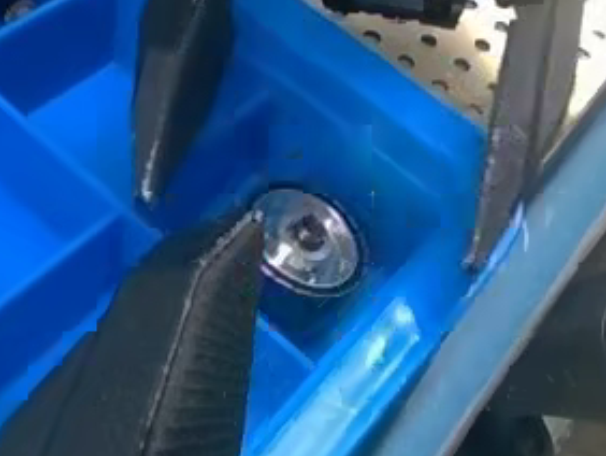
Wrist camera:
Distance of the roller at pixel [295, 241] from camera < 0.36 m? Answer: yes
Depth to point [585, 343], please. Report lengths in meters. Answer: about 0.472 m
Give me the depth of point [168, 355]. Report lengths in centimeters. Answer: about 7.4 cm
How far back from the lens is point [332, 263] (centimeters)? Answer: about 21.1 cm
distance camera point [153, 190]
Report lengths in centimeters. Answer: about 18.8 cm
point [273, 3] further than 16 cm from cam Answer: yes
